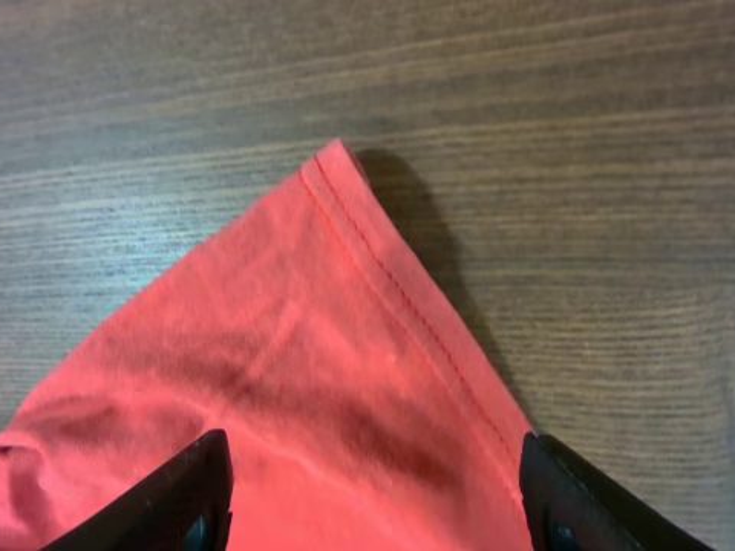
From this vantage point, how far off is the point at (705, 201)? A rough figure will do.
approx. 5 in
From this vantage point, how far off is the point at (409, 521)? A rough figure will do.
approx. 5 in
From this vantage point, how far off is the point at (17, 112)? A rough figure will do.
approx. 7 in
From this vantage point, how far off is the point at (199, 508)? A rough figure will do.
approx. 3 in
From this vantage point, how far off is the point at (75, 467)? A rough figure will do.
approx. 6 in
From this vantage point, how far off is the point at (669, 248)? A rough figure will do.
approx. 5 in
